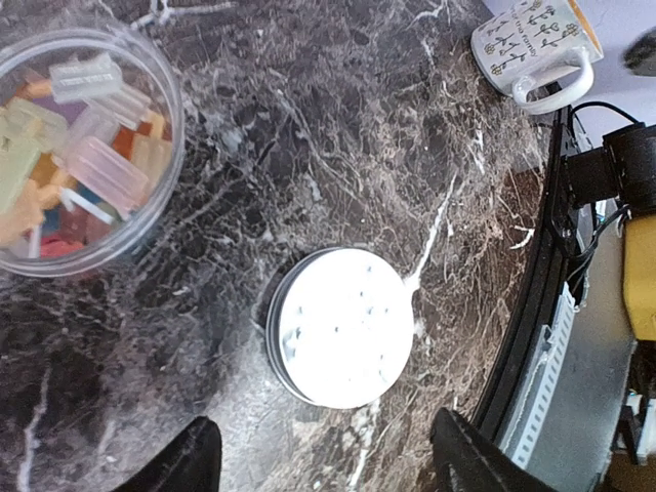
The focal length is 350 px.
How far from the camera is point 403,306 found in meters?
0.190

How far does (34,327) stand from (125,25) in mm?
157

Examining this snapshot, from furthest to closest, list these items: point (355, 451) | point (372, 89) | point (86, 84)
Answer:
point (372, 89)
point (355, 451)
point (86, 84)

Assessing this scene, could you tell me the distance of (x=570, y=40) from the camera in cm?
21.5

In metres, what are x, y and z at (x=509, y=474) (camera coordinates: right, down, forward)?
(0.041, 0.049, 0.057)

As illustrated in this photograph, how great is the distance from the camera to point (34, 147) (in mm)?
85

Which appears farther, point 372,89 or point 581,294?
point 581,294

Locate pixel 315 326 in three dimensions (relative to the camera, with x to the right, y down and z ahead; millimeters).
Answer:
(-2, 37, 162)

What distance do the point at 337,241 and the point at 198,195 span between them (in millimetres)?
77

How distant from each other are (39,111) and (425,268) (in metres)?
0.218

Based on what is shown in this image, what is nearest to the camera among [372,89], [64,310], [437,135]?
[64,310]

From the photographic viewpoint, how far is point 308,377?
0.156 metres

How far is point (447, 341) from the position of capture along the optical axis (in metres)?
0.220

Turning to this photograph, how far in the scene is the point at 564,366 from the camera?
308 millimetres

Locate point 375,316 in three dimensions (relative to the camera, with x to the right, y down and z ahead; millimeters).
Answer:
(29, 36, 180)

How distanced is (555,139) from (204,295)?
456mm

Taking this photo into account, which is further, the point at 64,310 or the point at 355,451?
the point at 355,451

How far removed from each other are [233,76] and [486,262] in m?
0.221

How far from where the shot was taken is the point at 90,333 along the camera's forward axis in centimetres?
12.3

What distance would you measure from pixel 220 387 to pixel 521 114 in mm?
394

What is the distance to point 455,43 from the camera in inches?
11.39

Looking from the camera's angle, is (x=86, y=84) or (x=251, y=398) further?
(x=251, y=398)

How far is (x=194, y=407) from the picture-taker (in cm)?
14.0
